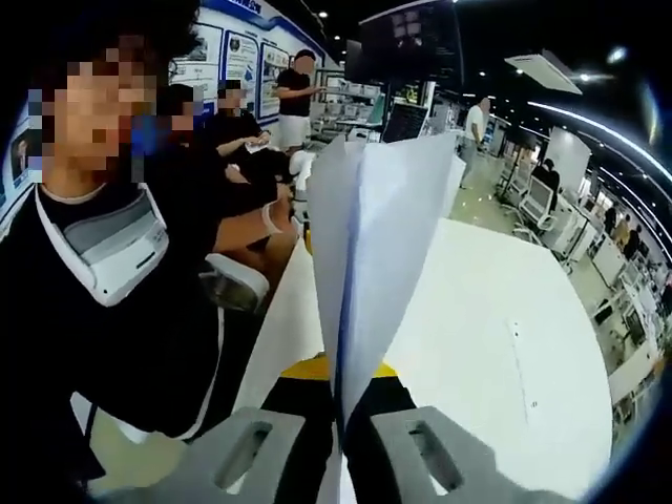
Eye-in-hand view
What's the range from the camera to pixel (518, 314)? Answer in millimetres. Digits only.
444

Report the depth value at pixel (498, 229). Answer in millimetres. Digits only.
2378

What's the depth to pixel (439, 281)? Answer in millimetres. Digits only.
521

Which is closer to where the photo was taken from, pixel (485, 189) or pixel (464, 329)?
pixel (464, 329)

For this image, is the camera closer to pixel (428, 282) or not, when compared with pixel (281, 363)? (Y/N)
N

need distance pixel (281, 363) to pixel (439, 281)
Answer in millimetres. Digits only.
418

